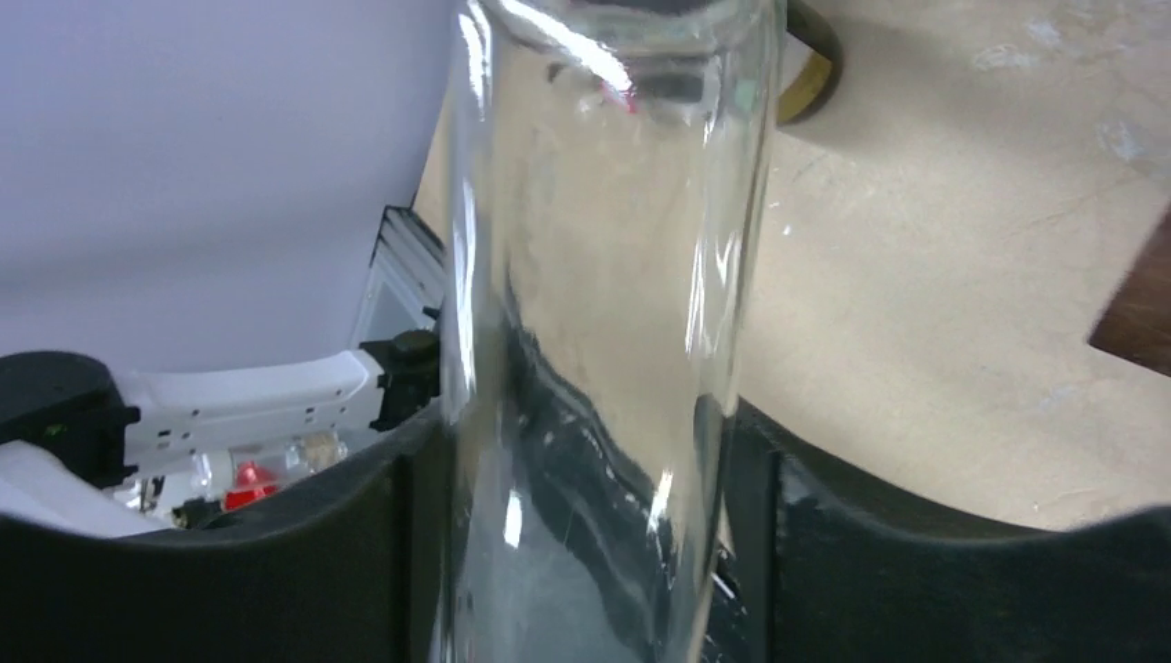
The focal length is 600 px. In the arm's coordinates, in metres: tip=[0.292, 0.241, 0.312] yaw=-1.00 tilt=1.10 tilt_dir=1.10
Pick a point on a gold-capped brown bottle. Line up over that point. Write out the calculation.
Gold-capped brown bottle: pixel (811, 55)
Going straight down, the gripper lands at: (941, 360)
Error right in the image ≈ -0.055 m
Error up in the image ≈ 0.183 m
Image right, in the arm's axes = (cos(yaw), sin(yaw)) = (cos(-1.00), sin(-1.00)) = (0.540, -0.841)
Image up, in the arm's axes = (-sin(yaw), cos(yaw)) = (0.841, 0.540)
Move = error right × image right + error up × image up = -0.055 × (0.540, -0.841) + 0.183 × (0.841, 0.540) = (0.124, 0.145) m
Target = tip + move = (0.292, 0.241) + (0.124, 0.145) = (0.416, 0.386) m
Distance to move = √(0.124² + 0.145²) = 0.191 m
Lined up before moving (within 0.02 m)? 0.191 ≥ 0.02, so no
